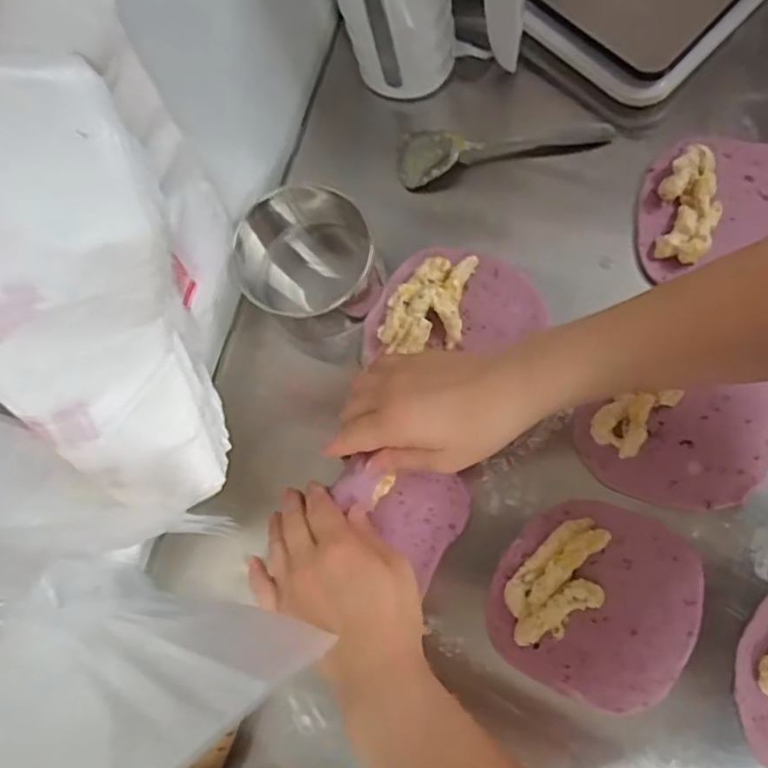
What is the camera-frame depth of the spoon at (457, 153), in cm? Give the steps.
Opposite edges: (398, 178), (613, 127)
Physical size across the line of sight ≈ 17.1 cm
Apparent size = √((613 - 398)² + (178 - 127)²) = 221 px
Focal length ≈ 640 px
Distance = focal length · physical size / apparent size = 640 · 17.1 / 221 = 49.5 cm
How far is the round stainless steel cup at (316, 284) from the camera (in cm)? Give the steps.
Opposite edges: (308, 185), (308, 354)
Physical size across the line of sight ≈ 12.7 cm
Apparent size = 354 - 185 = 169 px
Distance = focal length · physical size / apparent size = 640 · 12.7 / 169 = 48.1 cm
